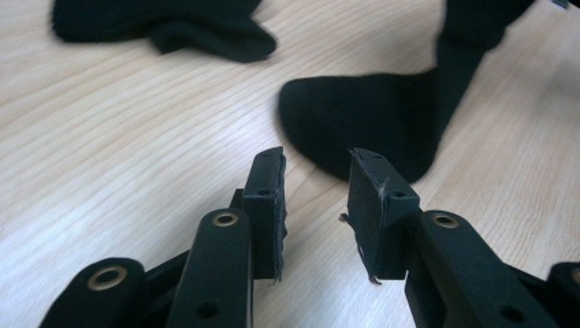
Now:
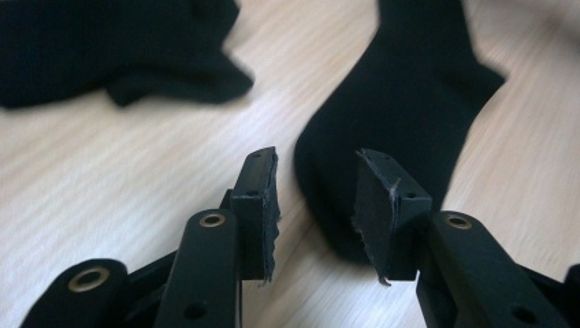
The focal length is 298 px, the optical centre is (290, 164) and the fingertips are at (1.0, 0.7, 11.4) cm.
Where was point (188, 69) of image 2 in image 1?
[223, 25]
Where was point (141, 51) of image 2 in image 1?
[186, 4]
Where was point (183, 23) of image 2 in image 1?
out of view
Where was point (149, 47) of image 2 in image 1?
[193, 3]
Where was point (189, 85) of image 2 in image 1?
[222, 40]
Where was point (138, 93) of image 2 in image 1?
[177, 44]
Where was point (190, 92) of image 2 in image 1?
[222, 48]
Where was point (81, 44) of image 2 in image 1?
out of view
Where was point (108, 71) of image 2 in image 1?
[156, 18]
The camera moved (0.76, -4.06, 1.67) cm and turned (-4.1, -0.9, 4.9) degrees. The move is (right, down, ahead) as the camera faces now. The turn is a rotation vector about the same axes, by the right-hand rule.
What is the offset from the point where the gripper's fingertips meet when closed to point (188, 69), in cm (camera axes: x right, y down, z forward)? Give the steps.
In image 1: (223, 25)
Lens distortion: small
With the camera's turn undone = (223, 25) rotated by (4.1, 0.9, -4.9) degrees = (213, 5)
Disparity in y = 5 − 69 = -64 px
Pixels from centre = 5 − 164 = -159 px
Depth = (focal length × move down − pixels from centre × move ahead) / disparity = (298 × (-4.06) − (-159) × 1.67) / (-64) = (-1209.88 − (-265.53)) / (-64) = -944.35 / (-64) = 14.8 cm
Right of the camera = (x − centre x) × depth / focal length = (188 − 290) × 14.8 / 298 = -5.1 cm
Down from the camera = (y − centre y) × depth / focal length = (69 − 164) × 14.8 / 298 = -4.7 cm
Offset = (right, down, depth) − fingertips = (-5.1, -4.7, 14.8) − (1.0, 0.7, 11.4) = (-6.1, -5.4, 3.4) cm
Between the fingers? no
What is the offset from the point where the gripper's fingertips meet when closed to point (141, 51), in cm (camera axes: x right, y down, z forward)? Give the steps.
In image 1: (186, 4)
Lens distortion: small
With the camera's turn undone = (186, 4) rotated by (4.1, 0.9, -4.9) degrees = (172, -14)
Disparity in y = -14 − 51 = -65 px
Pixels from centre = -14 − 164 = -178 px
Depth = (focal length × move down − pixels from centre × move ahead) / disparity = (298 × (-4.06) − (-178) × 1.67) / (-65) = (-1209.88 − (-297.26)) / (-65) = -912.62 / (-65) = 14.0 cm
Right of the camera = (x − centre x) × depth / focal length = (141 − 290) × 14.0 / 298 = -7.0 cm
Down from the camera = (y − centre y) × depth / focal length = (51 − 164) × 14.0 / 298 = -5.3 cm
Offset = (right, down, depth) − fingertips = (-7.0, -5.3, 14.0) − (1.0, 0.7, 11.4) = (-8.0, -6.0, 2.6) cm
Between the fingers? no
